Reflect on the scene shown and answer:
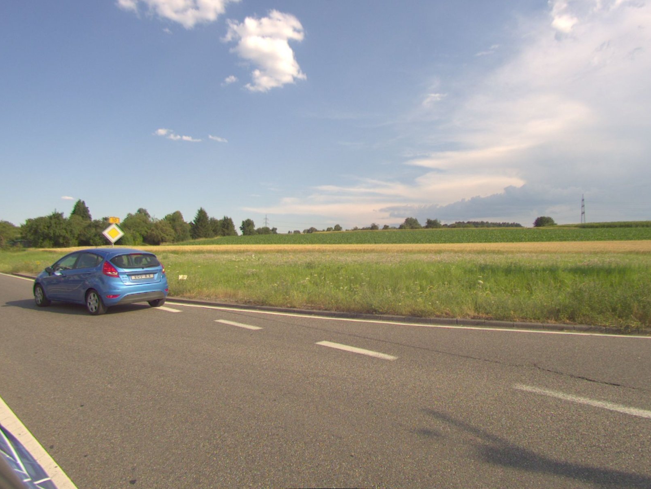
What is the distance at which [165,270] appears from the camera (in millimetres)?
8820

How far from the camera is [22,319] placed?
8.54 meters

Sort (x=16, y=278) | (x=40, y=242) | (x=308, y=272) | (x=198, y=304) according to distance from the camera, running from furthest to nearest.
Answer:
1. (x=40, y=242)
2. (x=16, y=278)
3. (x=308, y=272)
4. (x=198, y=304)

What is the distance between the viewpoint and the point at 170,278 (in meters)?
8.87

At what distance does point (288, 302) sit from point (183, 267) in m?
2.56

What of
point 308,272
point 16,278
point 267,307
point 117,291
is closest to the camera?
point 117,291

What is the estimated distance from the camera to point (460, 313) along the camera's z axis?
26.0ft

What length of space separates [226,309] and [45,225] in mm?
79752

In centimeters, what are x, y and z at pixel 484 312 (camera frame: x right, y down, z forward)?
(334, 137, 848)

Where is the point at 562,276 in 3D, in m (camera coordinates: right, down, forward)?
(6.69, 0.86, 11.33)

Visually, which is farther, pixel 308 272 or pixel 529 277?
pixel 308 272

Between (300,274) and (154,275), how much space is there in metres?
6.34

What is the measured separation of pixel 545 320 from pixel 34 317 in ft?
34.1

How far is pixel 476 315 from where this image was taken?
26.7 feet

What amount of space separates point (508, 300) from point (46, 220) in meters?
85.0

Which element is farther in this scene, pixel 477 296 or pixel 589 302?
pixel 477 296

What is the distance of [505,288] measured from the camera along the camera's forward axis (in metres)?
10.9

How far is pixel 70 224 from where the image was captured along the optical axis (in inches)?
2954

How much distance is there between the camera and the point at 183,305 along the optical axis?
31.4 feet

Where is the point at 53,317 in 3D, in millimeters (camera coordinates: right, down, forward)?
(-5696, 1486, 8583)

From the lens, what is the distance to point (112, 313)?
8.43 metres

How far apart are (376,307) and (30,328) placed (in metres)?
6.55

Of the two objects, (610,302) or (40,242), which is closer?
(610,302)
